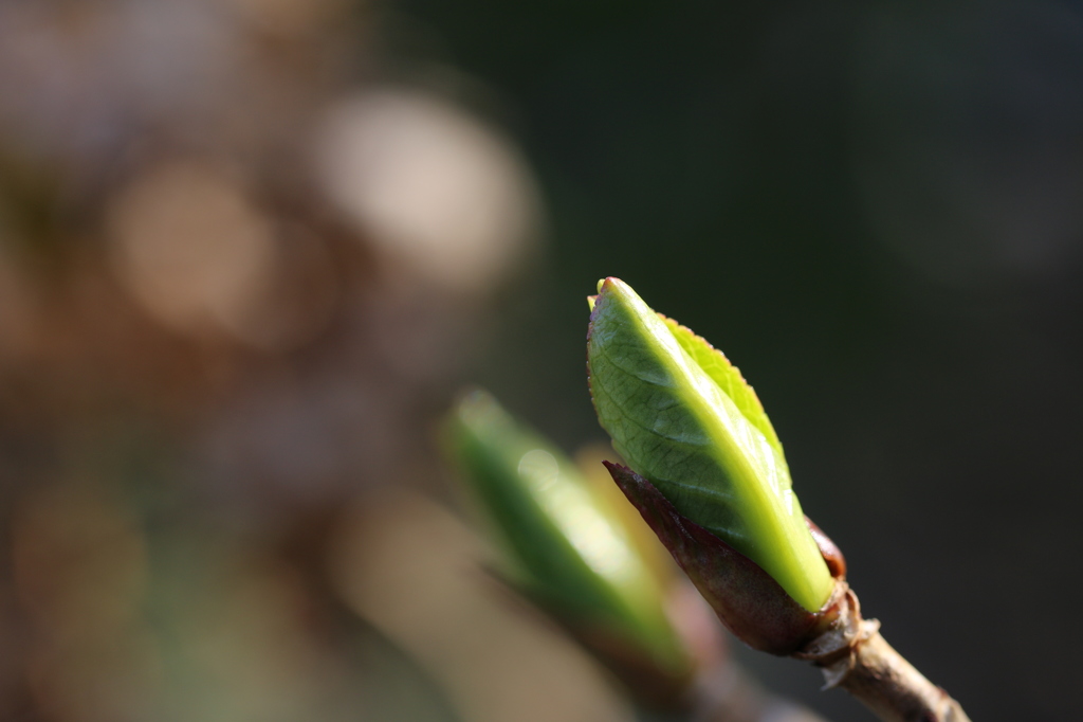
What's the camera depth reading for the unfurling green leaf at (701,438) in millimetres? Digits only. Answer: 71
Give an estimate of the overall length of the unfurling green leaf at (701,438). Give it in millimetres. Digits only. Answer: 25
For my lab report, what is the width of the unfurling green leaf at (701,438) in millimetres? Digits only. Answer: 9
